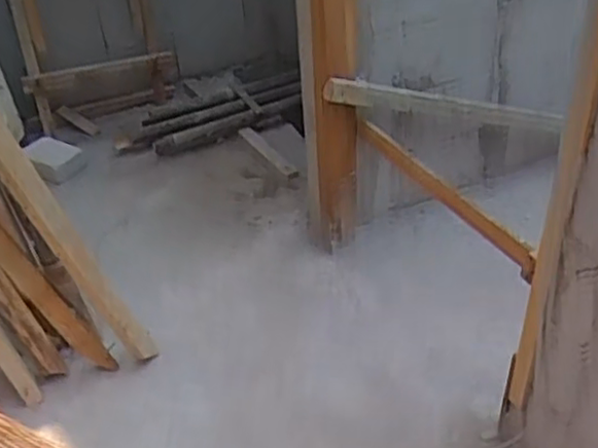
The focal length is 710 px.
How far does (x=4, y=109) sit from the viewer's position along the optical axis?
2749 millimetres

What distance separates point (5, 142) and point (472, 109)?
1.383 metres

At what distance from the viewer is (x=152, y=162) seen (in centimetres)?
280.1

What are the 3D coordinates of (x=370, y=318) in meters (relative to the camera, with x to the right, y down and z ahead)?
(0.200, 0.265, 1.979)

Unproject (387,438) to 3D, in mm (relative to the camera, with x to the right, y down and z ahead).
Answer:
(211, 510, 1669)

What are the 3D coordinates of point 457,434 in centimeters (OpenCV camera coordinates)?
(37.4, 49.6, 165.2)

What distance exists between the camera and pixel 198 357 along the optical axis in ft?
6.164

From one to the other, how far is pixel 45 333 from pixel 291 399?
0.662 m

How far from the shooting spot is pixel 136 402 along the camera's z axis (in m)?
1.786

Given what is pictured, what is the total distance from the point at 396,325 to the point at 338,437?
0.389 metres

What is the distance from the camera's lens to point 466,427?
166.4cm

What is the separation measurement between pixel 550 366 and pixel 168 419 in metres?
0.902

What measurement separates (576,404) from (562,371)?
9.3cm

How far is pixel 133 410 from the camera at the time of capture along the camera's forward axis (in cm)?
176.5

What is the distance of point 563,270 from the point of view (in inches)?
48.72

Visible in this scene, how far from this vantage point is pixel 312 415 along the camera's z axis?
172.9 centimetres

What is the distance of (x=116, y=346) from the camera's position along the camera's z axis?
6.167 ft

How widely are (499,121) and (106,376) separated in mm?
1452
